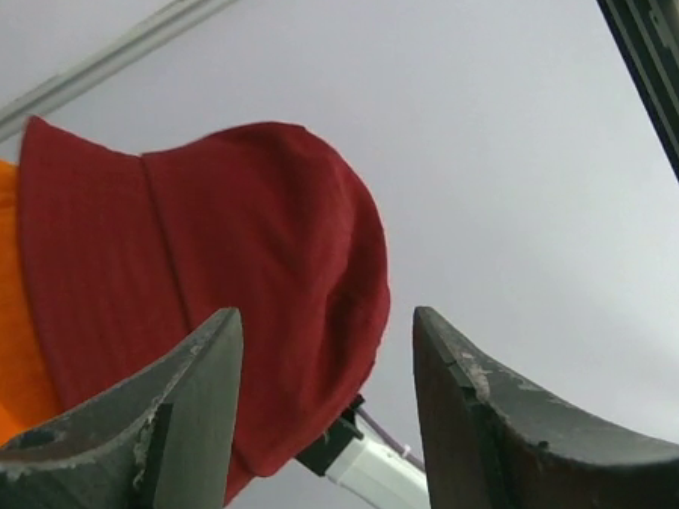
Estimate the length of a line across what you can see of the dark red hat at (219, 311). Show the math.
Physical size ≈ 15.3 cm
Edges: (30, 307), (387, 316)
Size in the image = sqrt((387 - 30)^2 + (316 - 307)^2) = 357 px
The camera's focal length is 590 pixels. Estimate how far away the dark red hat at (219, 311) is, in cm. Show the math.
Depth = focal length * physical size / size in the image = 590 * 15.3 / 357 = 25.3 cm
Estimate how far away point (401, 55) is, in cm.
82.4
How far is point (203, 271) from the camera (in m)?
0.24
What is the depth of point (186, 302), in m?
0.23
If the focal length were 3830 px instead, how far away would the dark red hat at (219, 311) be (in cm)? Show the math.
Depth = focal length * physical size / size in the image = 3830 * 15.3 / 357 = 164.1 cm
